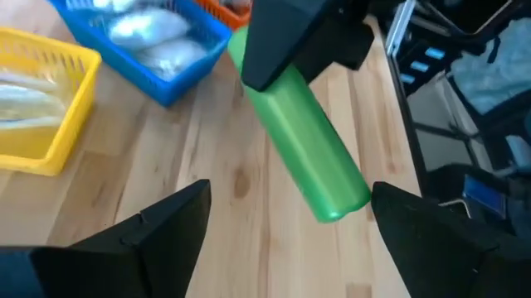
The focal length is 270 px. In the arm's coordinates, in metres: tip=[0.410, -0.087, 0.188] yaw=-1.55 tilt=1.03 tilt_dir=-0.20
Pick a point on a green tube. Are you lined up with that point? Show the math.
Green tube: at (327, 176)
Spot straight below the gripper: (214, 279)
Error right in the picture: about 0.013 m
Error up in the picture: about 0.008 m
Picture right, in the arm's axes = (cos(yaw), sin(yaw)) = (cos(-1.55), sin(-1.55)) = (0.021, -1.000)
Picture up, in the arm's axes = (-sin(yaw), cos(yaw)) = (1.000, 0.021)
Move = error right * picture right + error up * picture up = 0.013 * (0.021, -1.000) + 0.008 * (1.000, 0.021) = (0.008, -0.013) m
Target = tip + move = (0.410, -0.087) + (0.008, -0.013) = (0.418, -0.100) m
Distance to move = sqrt(0.008^2 + (-0.013)^2) = 0.015 m
Lined up (within 0.02 m)? 0.015 < 0.02, so yes
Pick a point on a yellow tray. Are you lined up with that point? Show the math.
Yellow tray: at (36, 148)
Spot straight below the gripper: (214, 279)
Error right in the picture: about -0.168 m
Error up in the picture: about 0.087 m
Picture right, in the arm's axes = (cos(yaw), sin(yaw)) = (cos(-1.55), sin(-1.55)) = (0.021, -1.000)
Picture up, in the arm's axes = (-sin(yaw), cos(yaw)) = (1.000, 0.021)
Move = error right * picture right + error up * picture up = -0.168 * (0.021, -1.000) + 0.087 * (1.000, 0.021) = (0.083, 0.170) m
Target = tip + move = (0.410, -0.087) + (0.083, 0.170) = (0.493, 0.083) m
Distance to move = sqrt(0.083^2 + 0.170^2) = 0.189 m
Lined up (within 0.02 m)? 0.189 >= 0.02, so no
